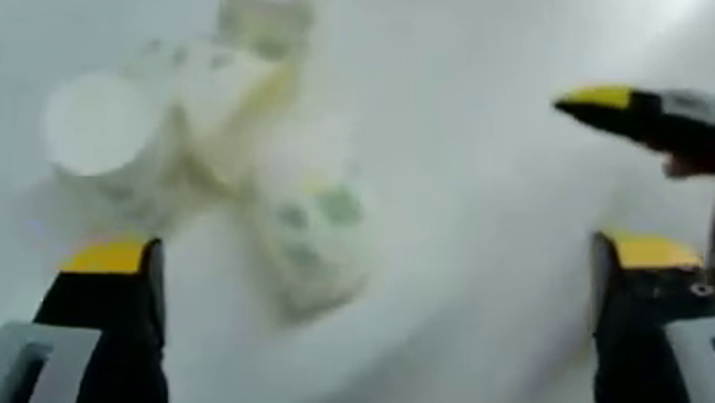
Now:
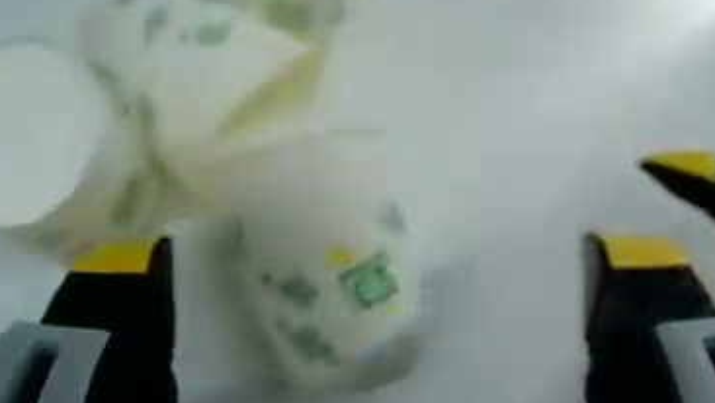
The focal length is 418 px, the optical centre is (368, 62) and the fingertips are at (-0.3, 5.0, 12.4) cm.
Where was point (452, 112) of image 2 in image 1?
[407, 110]
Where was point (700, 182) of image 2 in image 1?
[611, 111]
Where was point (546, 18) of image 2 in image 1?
[484, 33]
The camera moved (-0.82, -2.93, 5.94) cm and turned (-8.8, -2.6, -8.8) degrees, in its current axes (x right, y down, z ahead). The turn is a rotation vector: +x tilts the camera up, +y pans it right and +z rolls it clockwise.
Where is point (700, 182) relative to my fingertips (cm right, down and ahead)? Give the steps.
Same point in image 1: (611, 111)
Lens distortion: too large to triangulate
Estimated depth ≈ 16.1 cm
Right of the camera ≈ 17.5 cm
Down from the camera ≈ 6.3 cm
From the fingertips = (right, down, depth) - fingertips = (17.5, 6.3, 16.1) - (-0.3, 5.0, 12.4) = (17.8, 1.3, 3.7) cm
Between the fingers? no
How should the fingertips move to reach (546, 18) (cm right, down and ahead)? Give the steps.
Same point in image 1: (484, 33)
Lens distortion: too large to triangulate
Estimated depth ≈ 29.6 cm
Right of the camera ≈ 13.5 cm
Down from the camera ≈ -3.3 cm
From the fingertips = (right, down, depth) - fingertips = (13.5, -3.3, 29.6) - (-0.3, 5.0, 12.4) = (13.8, -8.3, 17.2) cm
Between the fingers? no
